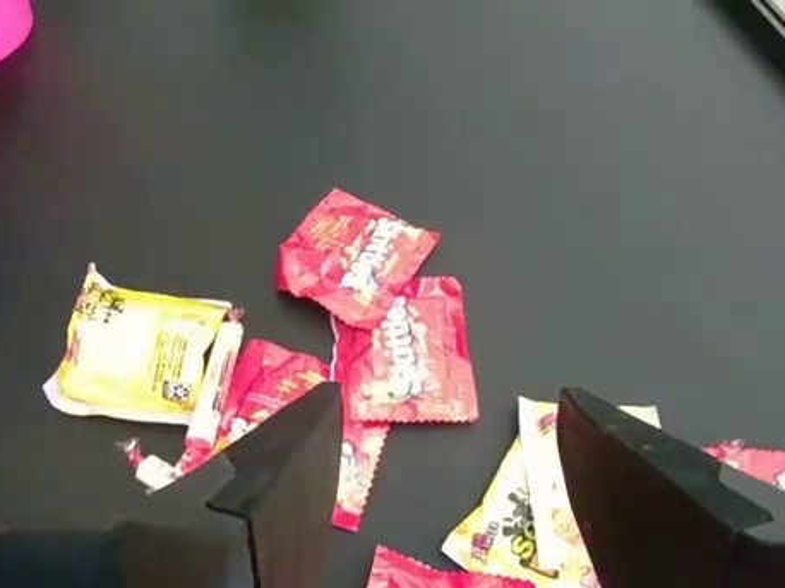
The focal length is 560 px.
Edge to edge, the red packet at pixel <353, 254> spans 0.07 meters.
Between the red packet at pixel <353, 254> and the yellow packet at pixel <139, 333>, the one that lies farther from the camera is the red packet.
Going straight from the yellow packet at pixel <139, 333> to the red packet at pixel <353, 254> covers 0.11 meters.
